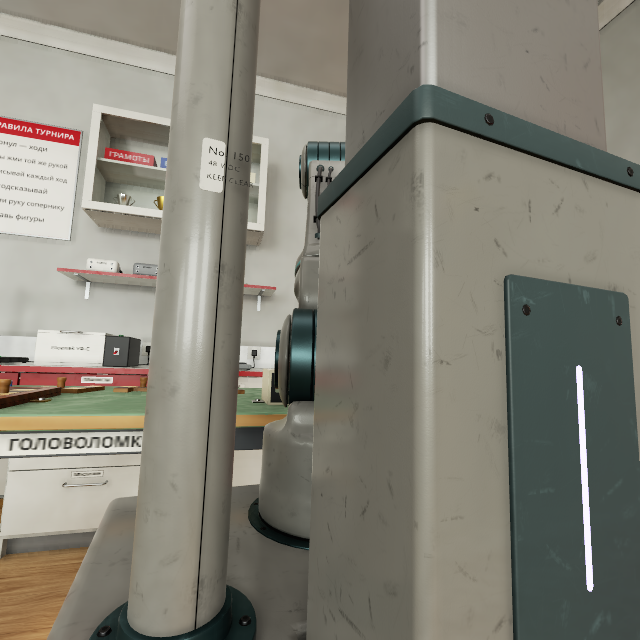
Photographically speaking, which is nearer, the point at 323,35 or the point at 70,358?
the point at 70,358

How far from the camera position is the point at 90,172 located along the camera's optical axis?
6.476 ft

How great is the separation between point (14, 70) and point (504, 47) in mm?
3144

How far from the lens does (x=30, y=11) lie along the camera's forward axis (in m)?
2.128

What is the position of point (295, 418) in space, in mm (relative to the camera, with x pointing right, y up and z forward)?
(-23, -94, 338)

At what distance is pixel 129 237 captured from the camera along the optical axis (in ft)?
7.457

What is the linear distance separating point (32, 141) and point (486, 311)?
9.606ft

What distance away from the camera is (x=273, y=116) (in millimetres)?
2628

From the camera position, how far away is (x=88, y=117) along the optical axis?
2.279m

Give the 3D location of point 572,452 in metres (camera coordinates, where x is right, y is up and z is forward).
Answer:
(0.104, -0.055, 0.147)

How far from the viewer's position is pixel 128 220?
2106 mm

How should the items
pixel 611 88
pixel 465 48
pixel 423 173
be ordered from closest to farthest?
1. pixel 423 173
2. pixel 465 48
3. pixel 611 88

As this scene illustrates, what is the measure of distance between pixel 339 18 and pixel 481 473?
2703 millimetres

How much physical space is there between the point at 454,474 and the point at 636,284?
0.469ft

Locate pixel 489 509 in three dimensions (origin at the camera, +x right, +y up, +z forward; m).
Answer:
(0.062, -0.070, 0.131)

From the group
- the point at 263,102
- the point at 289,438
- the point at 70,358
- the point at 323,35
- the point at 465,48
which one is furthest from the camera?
the point at 263,102

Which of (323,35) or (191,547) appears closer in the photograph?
(191,547)

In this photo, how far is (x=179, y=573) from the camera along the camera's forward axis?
182 millimetres

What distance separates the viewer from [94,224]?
7.300ft

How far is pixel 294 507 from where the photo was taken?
320 mm

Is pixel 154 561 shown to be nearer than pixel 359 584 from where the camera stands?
No

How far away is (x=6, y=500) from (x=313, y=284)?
1872 millimetres
